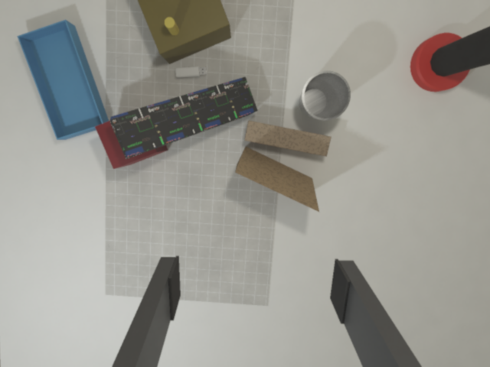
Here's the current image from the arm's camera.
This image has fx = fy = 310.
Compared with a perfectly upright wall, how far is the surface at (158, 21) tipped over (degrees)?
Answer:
Roughly 90 degrees
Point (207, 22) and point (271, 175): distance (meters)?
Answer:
Roughly 0.245 meters
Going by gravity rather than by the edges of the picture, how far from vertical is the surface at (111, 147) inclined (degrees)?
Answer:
Roughly 90 degrees
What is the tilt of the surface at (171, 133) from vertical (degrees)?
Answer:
Roughly 64 degrees
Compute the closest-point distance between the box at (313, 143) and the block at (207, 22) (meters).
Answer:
Roughly 0.138 meters
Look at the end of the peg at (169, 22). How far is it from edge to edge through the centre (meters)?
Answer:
Roughly 0.014 meters
